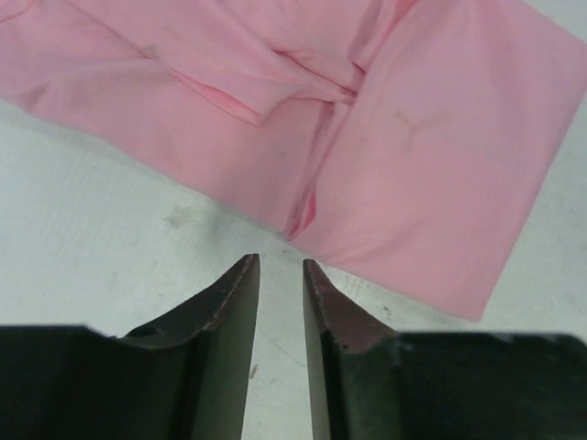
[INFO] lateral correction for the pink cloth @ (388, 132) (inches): 2.9 right
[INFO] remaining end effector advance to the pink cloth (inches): 5.5
